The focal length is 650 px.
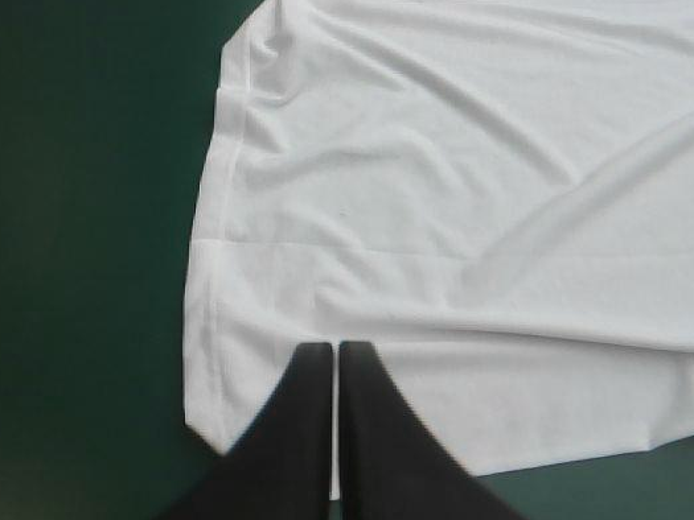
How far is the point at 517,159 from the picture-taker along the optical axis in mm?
448

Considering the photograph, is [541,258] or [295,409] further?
[541,258]

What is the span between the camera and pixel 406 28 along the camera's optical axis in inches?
19.57

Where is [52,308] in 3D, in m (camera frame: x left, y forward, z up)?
(0.175, 0.391, -0.028)

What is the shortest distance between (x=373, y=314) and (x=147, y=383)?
0.136 metres

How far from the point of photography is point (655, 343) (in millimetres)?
402

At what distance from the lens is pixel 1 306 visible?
390mm

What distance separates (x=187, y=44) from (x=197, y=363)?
24.5 cm

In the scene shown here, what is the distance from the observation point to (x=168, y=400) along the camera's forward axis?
1.227ft

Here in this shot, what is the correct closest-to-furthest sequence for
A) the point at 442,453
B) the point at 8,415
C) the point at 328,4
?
the point at 442,453, the point at 8,415, the point at 328,4

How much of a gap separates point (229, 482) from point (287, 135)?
39.3 centimetres

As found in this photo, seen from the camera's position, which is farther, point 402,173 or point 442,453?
point 402,173

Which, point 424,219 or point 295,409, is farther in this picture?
point 424,219

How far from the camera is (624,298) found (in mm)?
415

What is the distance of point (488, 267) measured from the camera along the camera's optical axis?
1.364ft

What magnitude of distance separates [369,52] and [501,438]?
28.7 cm

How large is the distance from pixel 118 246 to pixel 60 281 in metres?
0.039

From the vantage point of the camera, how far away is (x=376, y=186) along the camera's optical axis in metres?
0.438

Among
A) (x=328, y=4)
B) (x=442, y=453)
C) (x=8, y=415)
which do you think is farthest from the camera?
(x=328, y=4)

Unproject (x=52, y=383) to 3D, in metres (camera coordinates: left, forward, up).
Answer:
(0.166, 0.374, -0.069)

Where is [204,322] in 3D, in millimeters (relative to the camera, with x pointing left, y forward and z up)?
(85, 390, -37)

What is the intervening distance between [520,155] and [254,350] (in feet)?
0.734

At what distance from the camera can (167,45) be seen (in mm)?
478
